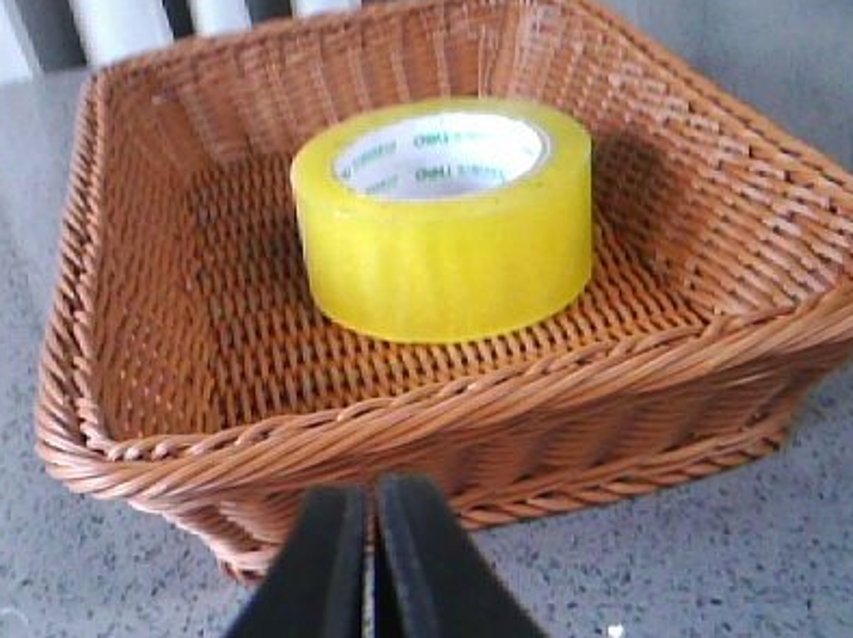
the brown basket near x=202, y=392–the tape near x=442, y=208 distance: 10 cm
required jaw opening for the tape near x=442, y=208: 10 cm
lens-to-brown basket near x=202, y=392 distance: 35 cm
